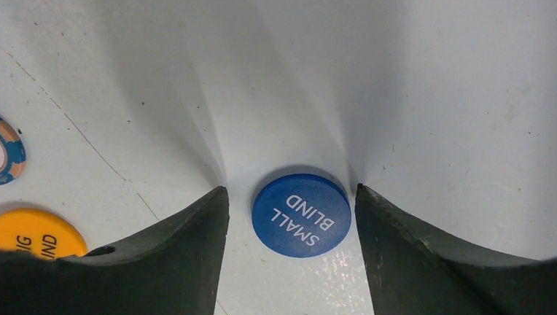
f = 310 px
Question: which is nearer, pixel (44, 235) or pixel (555, 184)
Answer: pixel (555, 184)

Question: Depth of pixel (448, 192) from the viewer, in centimetres?
Answer: 14.6

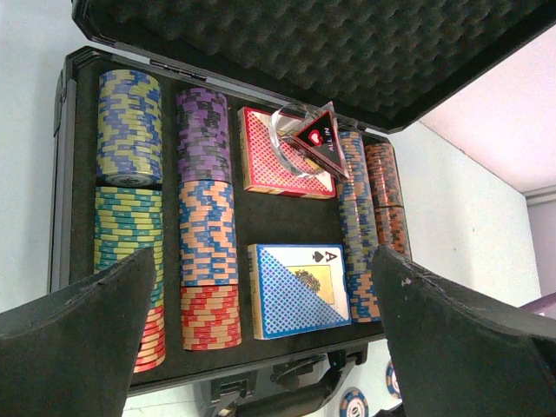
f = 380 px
Question: which is nearer, pixel (470, 175) or pixel (373, 354)
Answer: pixel (373, 354)

Question: Depth of pixel (156, 195) from the viewer, in centimetres?
Answer: 22.2

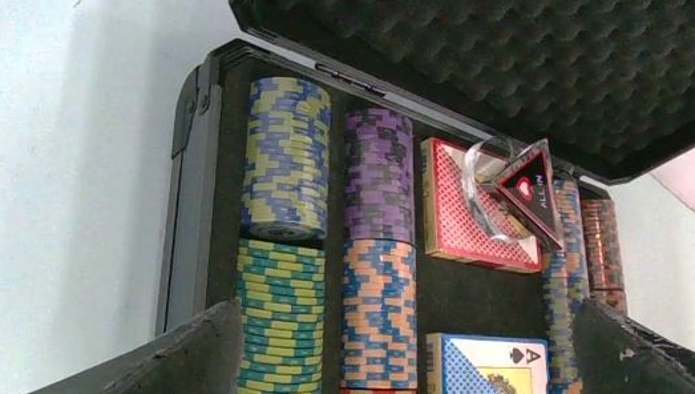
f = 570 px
Question: which is nearer, pixel (157, 36) or pixel (391, 320)
Answer: pixel (391, 320)

Question: Depth of pixel (666, 120) from the viewer, in centimetres?
Answer: 39.2

